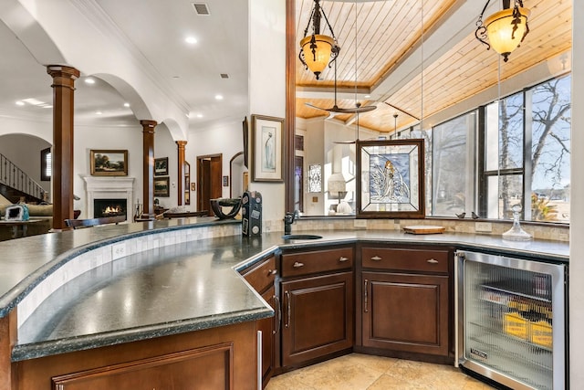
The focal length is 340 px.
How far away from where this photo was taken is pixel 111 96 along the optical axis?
686cm

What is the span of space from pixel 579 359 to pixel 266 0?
323 centimetres

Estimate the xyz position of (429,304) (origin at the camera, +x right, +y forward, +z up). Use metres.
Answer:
(1.00, 2.44, -0.79)

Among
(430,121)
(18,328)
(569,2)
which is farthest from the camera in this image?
(430,121)

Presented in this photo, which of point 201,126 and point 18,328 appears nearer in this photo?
point 18,328

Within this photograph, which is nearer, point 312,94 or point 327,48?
point 327,48

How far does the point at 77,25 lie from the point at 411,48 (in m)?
3.52

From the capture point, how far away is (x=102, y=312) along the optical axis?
0.94 metres

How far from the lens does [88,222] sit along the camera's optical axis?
2725mm

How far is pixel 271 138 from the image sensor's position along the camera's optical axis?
9.70ft

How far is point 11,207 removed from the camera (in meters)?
5.89

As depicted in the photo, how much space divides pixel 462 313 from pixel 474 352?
0.27m

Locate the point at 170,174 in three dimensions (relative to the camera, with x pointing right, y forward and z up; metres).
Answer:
(-3.49, 9.64, 0.57)

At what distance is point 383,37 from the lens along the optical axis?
140 inches

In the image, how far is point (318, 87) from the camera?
12.0 feet

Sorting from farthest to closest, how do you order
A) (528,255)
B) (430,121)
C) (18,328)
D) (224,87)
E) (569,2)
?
1. (224,87)
2. (430,121)
3. (569,2)
4. (528,255)
5. (18,328)

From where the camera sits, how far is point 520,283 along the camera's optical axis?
2.13 meters

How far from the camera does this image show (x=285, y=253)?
7.45 ft

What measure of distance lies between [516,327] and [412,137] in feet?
5.81

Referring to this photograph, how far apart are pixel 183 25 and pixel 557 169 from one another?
4.11m

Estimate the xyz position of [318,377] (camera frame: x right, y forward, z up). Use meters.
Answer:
(0.18, 2.32, -1.26)

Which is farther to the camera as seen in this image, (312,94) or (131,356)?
(312,94)

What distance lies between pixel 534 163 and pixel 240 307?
2.75 m
